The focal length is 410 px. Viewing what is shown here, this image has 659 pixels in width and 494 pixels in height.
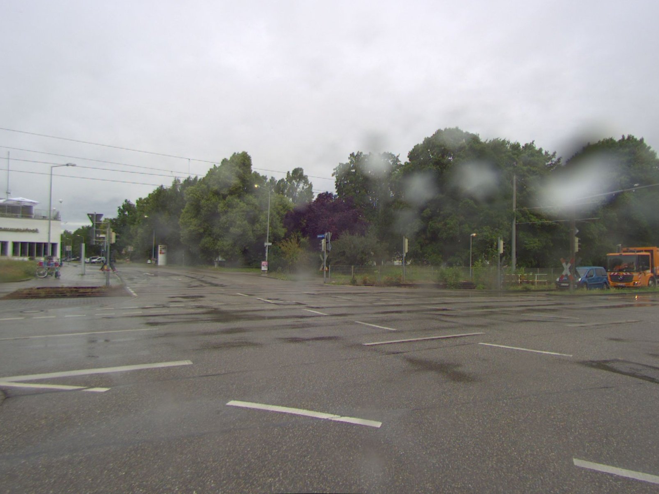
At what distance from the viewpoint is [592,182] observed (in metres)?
56.3

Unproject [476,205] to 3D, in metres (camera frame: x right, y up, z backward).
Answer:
(16.42, 4.47, -45.98)

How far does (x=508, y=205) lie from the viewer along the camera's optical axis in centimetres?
4594

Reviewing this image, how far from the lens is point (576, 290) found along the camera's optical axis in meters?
23.6

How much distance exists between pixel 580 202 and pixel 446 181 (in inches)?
783

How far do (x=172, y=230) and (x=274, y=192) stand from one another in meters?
18.8

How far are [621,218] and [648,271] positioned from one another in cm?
4173

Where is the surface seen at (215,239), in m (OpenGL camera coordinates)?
(-15.45, 0.95, -54.23)

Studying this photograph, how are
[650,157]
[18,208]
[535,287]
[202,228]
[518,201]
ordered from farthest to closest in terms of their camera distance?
[650,157] → [202,228] → [518,201] → [18,208] → [535,287]

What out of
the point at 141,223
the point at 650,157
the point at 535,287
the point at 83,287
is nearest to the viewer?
the point at 83,287

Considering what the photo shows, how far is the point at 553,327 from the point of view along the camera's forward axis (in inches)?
356

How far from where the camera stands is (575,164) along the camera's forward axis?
218ft

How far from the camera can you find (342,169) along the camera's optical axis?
229 feet

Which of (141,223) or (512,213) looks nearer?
(512,213)

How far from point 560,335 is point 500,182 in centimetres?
4260

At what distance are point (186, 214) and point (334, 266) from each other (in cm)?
2609

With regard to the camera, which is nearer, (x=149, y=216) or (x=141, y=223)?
(x=149, y=216)

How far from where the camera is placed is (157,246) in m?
71.9

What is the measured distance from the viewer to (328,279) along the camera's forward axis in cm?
2935

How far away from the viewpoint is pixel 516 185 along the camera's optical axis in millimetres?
52128

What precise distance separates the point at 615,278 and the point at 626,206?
3685 cm

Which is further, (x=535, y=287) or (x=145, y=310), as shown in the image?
(x=535, y=287)

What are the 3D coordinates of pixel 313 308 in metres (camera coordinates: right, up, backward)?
(-0.49, -1.78, -12.15)
